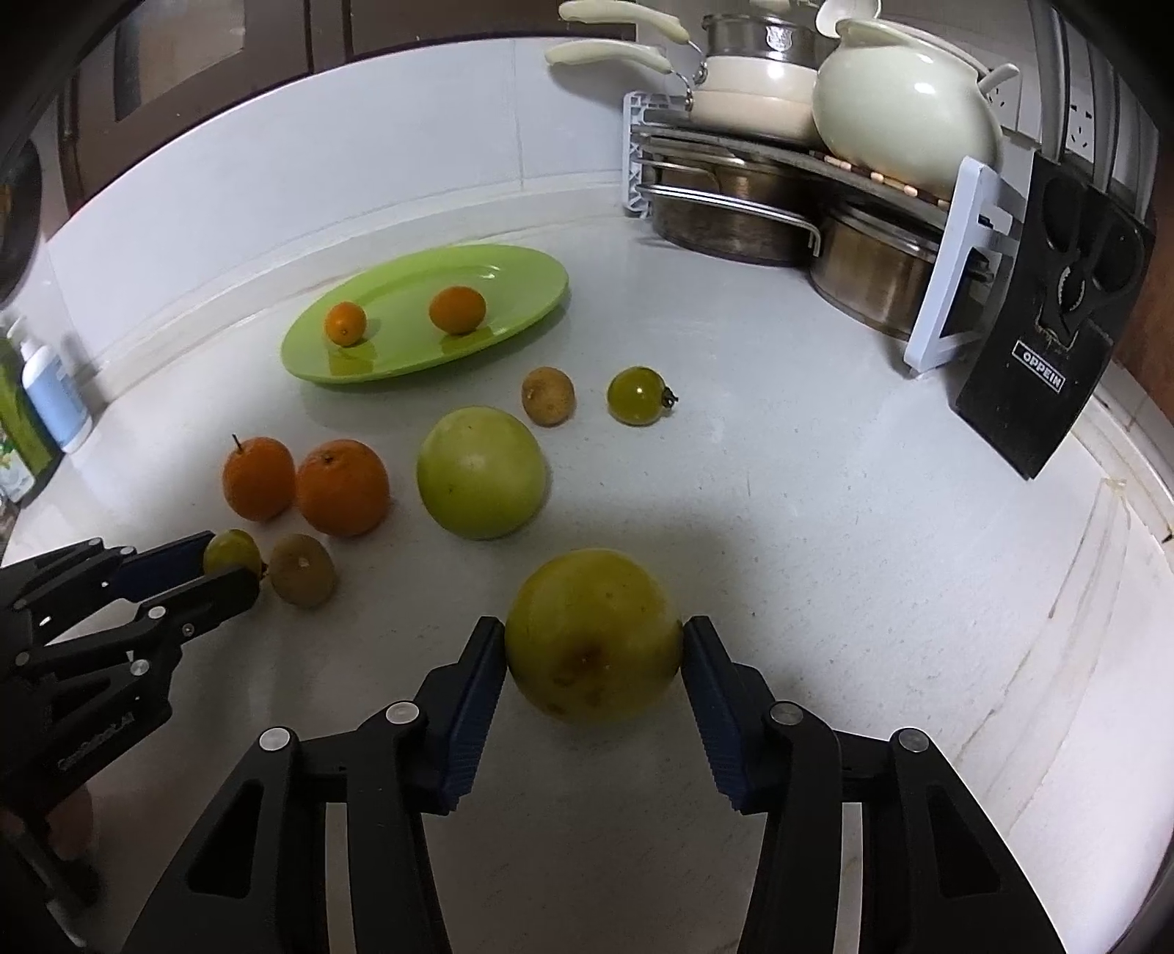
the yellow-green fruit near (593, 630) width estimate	0.042 m
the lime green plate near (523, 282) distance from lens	0.307 m
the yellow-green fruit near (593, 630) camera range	0.097 m
